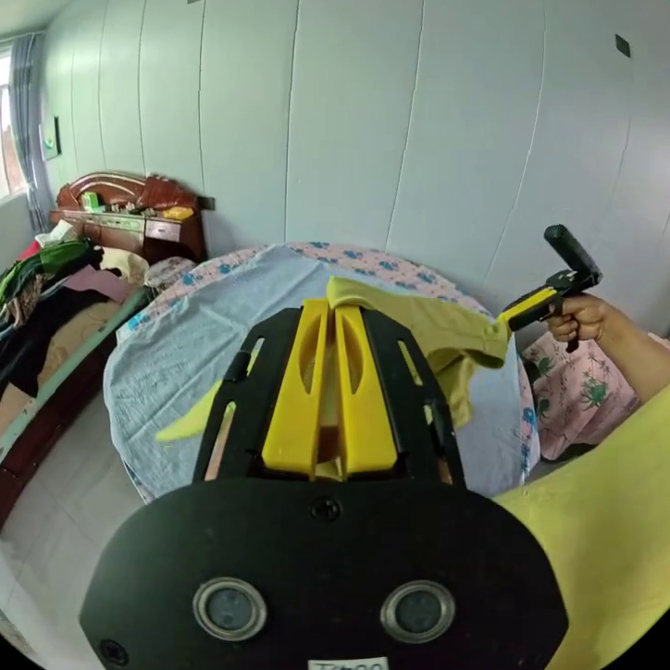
Input: Depth order question: does the surface at [438, 255] come after the surface at [448, 117] going away from the camera?
A) Yes
B) No
Output: A
Input: Could you tell me how far apart the surface at [448, 117] and the surface at [438, 255] really are?
A) 126cm
B) 78cm
Output: B
Input: Compute the norm of the vector from the surface at [207, 162] to the surface at [169, 148].
A) 186cm
B) 18cm
C) 39cm
D) 85cm
Output: C
Input: How far apart are the surface at [336, 255] and the surface at [195, 155] in real space, point to point?
A) 63cm
B) 457cm
C) 237cm
D) 122cm
Output: D
Input: What's the distance from my viewpoint to the surface at [169, 148]?
A) 226cm
B) 133cm
C) 79cm
Output: B
